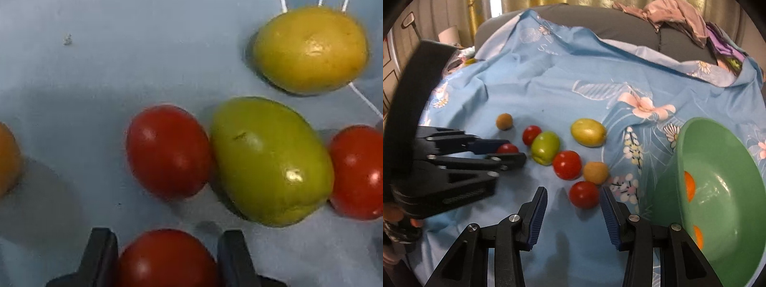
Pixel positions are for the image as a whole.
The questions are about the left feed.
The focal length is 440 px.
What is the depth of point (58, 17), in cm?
17.3
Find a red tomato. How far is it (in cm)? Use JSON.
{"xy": [167, 282], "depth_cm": 10.2}
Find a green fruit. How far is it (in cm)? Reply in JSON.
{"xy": [268, 169], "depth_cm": 12.2}
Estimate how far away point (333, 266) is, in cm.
13.4
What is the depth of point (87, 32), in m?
0.17
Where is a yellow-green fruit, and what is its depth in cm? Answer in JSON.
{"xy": [309, 49], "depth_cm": 15.0}
